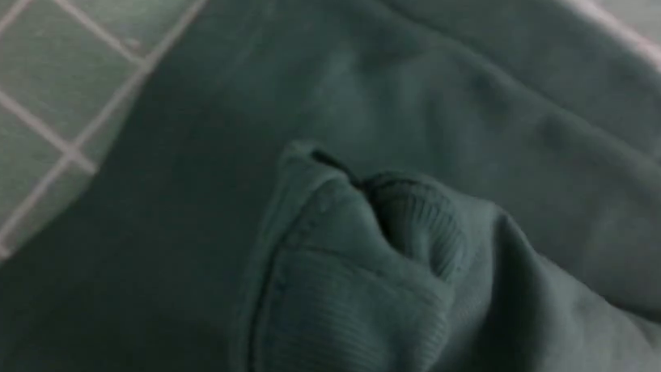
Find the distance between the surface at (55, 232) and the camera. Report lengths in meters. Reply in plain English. Relative to the camera, the surface at (55, 232) sits at a depth of 0.254 m.
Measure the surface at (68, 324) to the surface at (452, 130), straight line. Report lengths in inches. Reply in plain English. A straight line from the surface at (68, 324) to the surface at (452, 130) would be 5.8 in long.
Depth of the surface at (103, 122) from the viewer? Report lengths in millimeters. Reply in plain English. Along the camera's viewing axis, the surface at (103, 122) is 265 mm out.
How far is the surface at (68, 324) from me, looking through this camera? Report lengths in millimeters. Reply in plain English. The camera is separated from the surface at (68, 324) by 244 mm.
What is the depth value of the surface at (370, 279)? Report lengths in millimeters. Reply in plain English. The distance from the camera to the surface at (370, 279) is 97 mm.
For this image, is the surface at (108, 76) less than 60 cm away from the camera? yes
